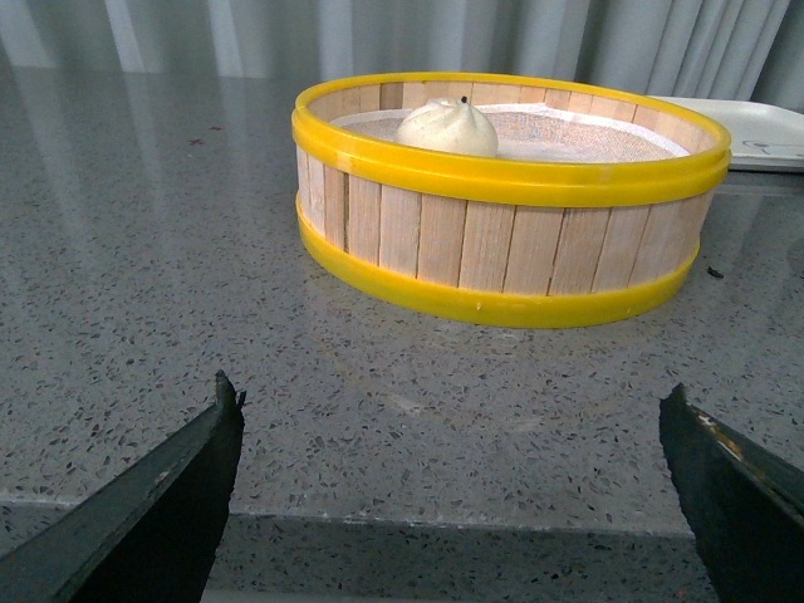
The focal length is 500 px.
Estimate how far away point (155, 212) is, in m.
0.297
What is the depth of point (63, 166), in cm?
36.2
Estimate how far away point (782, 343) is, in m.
0.209
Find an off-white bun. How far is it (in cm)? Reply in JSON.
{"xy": [447, 124], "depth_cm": 26.2}
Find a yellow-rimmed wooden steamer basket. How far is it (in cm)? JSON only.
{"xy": [461, 238], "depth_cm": 19.4}
